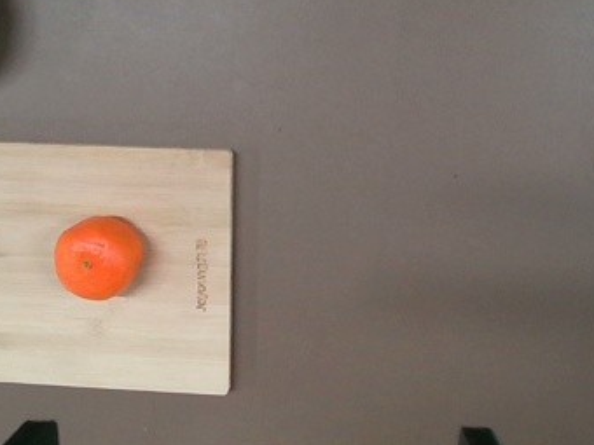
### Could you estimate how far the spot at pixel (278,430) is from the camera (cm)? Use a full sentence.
Along the camera's viewing axis, the spot at pixel (278,430) is 68.2 cm out.

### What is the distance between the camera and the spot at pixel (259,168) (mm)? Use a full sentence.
The distance between the lens and the spot at pixel (259,168) is 631 mm.

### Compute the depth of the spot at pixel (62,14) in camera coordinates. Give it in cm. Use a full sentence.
Seen from the camera, the spot at pixel (62,14) lies at a depth of 61.2 cm.

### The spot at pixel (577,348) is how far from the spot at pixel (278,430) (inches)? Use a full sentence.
From the spot at pixel (278,430) to the spot at pixel (577,348) it is 11.9 in.

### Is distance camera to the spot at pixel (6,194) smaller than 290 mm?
No

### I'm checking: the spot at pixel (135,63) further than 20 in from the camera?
Yes

